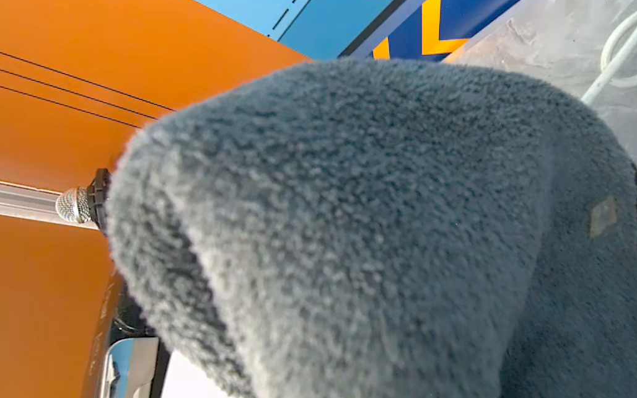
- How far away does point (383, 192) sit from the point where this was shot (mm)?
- Approximately 64 millimeters
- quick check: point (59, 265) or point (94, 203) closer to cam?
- Point (94, 203)
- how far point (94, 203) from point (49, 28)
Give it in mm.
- Approximately 265 millimeters
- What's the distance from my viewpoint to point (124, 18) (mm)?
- Approximately 480 millimeters
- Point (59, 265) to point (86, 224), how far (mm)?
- Approximately 109 millimeters
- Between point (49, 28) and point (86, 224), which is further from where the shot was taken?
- Point (86, 224)
